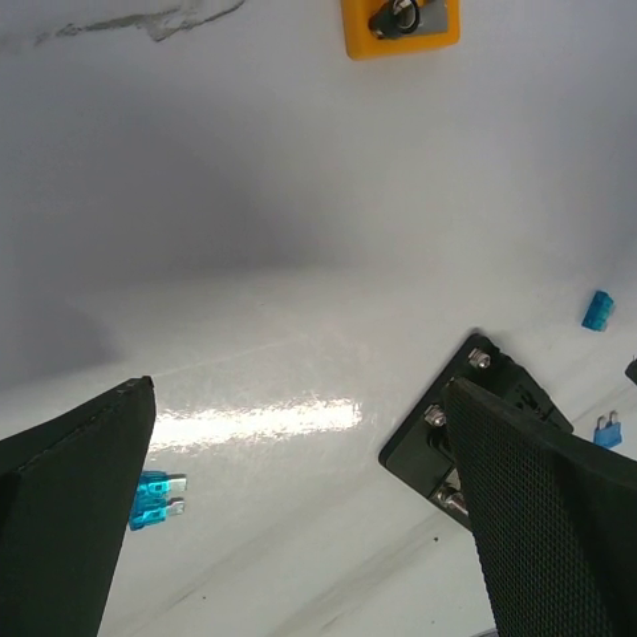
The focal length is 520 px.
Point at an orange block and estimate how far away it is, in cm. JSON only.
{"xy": [361, 45], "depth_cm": 16.0}
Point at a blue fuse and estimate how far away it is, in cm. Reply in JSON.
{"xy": [600, 308], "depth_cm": 25.1}
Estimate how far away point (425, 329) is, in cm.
21.1
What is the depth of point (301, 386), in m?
0.194
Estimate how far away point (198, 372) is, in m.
0.174
